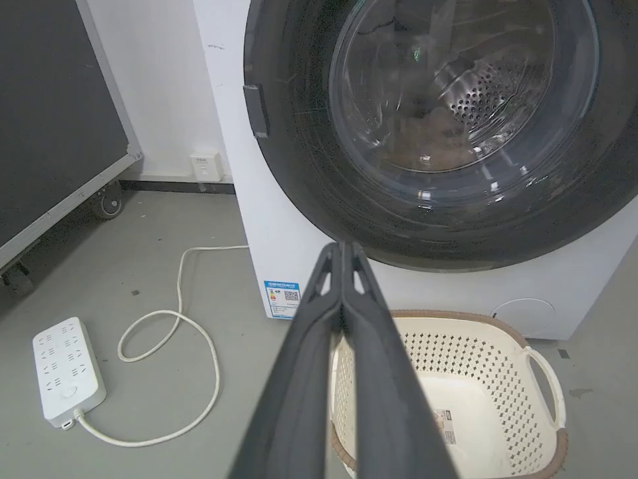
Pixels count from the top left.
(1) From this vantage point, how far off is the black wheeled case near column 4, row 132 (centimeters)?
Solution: 73.5cm
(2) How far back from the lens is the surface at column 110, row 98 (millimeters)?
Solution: 1032mm
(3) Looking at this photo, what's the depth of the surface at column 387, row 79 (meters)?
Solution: 0.408m
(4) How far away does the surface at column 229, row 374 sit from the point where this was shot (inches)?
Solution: 25.4in
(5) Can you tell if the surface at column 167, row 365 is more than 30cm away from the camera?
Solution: yes
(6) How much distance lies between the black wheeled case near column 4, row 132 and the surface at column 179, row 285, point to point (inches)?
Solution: 20.0in
